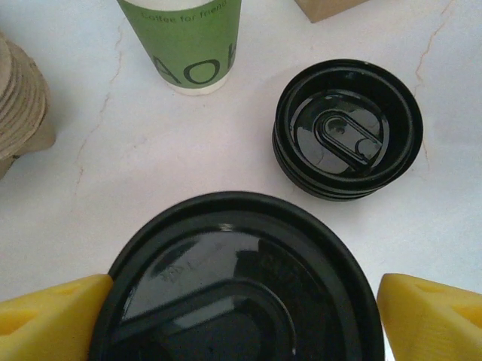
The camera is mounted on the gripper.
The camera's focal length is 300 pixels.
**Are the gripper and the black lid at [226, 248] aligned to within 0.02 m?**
Yes.

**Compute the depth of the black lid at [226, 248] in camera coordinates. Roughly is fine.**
About 0.10 m.

